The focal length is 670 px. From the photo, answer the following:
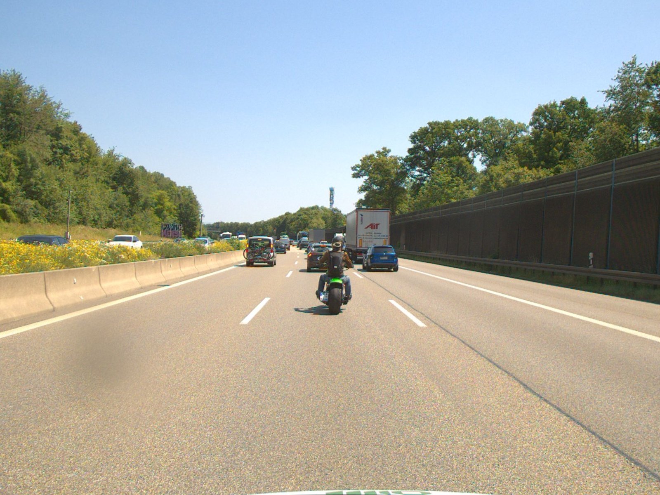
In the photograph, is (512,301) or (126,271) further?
(126,271)

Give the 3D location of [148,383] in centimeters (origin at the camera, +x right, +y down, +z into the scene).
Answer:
(-197, 140, 728)

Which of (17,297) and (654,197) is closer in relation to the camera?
(17,297)

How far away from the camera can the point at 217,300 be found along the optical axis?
17.9m

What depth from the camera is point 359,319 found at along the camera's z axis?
1348 centimetres

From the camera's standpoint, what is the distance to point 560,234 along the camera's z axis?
106 feet

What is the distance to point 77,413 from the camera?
599 cm

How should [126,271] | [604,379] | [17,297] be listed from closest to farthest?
1. [604,379]
2. [17,297]
3. [126,271]

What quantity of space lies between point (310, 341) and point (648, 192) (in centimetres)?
1813

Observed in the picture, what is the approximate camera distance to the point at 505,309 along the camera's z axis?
15.8m

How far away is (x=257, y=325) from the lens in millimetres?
12388

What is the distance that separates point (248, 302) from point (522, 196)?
2574 cm

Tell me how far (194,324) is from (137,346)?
262 centimetres

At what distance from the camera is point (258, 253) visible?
4081 cm

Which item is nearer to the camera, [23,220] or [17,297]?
[17,297]

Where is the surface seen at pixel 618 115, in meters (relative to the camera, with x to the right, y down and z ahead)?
(33.90, -14.78, 77.53)

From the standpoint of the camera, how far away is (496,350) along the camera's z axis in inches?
381

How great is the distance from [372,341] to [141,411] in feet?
16.5

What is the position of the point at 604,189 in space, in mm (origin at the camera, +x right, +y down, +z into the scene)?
(11428, -2275, 27495)

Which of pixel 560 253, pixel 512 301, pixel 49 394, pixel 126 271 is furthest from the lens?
pixel 560 253

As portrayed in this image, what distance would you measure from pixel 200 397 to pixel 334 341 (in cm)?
412

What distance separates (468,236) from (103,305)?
127ft

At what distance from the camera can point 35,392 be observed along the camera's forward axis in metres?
6.84
